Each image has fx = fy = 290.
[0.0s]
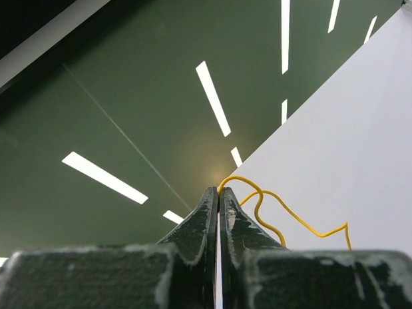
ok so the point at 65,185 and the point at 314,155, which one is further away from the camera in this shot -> Farther: the point at 65,185
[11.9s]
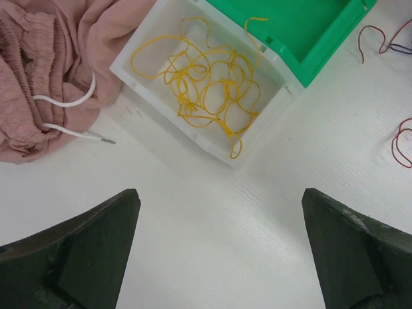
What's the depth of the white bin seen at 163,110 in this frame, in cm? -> Roughly 31 centimetres from the viewpoint.
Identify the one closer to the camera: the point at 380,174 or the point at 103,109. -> The nearer one is the point at 380,174.
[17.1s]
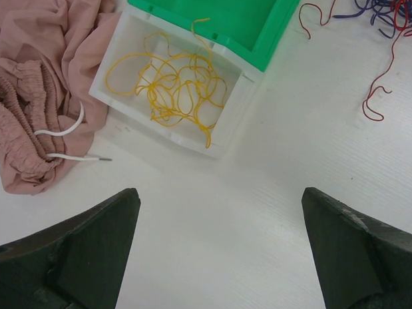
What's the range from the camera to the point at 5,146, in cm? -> 41 centimetres or so.
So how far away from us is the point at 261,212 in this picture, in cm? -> Maybe 38 centimetres.
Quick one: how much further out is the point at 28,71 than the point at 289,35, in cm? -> Roughly 6 centimetres farther from the camera.
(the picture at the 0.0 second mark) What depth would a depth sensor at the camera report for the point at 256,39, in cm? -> 116 centimetres from the camera.
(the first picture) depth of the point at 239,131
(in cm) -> 118 centimetres.
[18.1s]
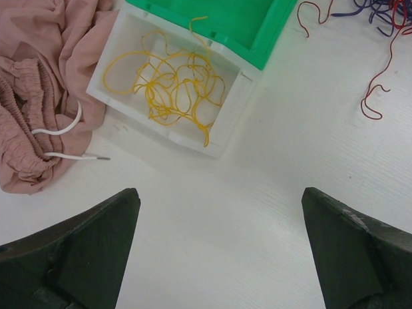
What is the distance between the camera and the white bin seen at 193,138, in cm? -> About 35 centimetres from the camera.
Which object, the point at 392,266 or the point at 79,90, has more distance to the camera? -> The point at 79,90 is further away.
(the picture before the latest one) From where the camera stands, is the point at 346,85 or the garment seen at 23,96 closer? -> The point at 346,85.
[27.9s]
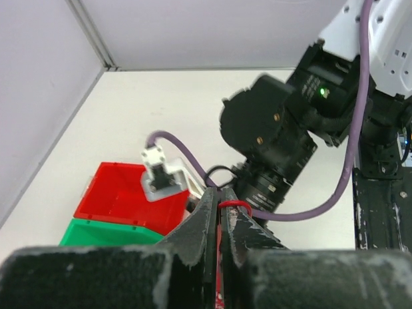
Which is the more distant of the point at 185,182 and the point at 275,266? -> I'd go with the point at 185,182.
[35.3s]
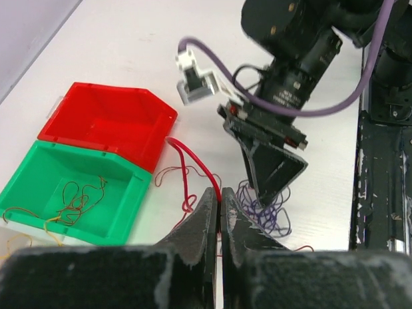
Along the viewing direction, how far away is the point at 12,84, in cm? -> Its depth is about 66 centimetres.
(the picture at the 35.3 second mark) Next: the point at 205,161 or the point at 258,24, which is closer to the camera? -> That's the point at 258,24.
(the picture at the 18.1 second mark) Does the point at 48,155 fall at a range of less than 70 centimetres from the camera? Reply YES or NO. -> YES
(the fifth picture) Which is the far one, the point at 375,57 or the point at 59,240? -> The point at 59,240 lies farther out.
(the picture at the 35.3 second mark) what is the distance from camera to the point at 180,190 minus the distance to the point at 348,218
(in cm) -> Depth difference is 7 centimetres.
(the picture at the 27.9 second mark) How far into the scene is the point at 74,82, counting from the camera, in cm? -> Estimated at 85 centimetres.
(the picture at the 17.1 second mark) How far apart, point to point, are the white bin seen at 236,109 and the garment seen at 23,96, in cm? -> Around 32 centimetres, point to point.
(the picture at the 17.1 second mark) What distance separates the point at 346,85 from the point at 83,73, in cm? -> Around 34 centimetres.
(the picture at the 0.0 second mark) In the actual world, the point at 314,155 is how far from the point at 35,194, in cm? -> Best guess: 99 centimetres.
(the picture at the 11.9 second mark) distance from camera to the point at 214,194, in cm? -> I'd say 38 centimetres.
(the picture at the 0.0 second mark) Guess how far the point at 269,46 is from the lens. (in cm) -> Estimated at 115 centimetres.
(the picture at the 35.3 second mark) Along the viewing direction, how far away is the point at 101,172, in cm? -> Roughly 47 centimetres from the viewpoint.
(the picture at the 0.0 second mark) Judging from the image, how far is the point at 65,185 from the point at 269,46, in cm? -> 96 centimetres or so.
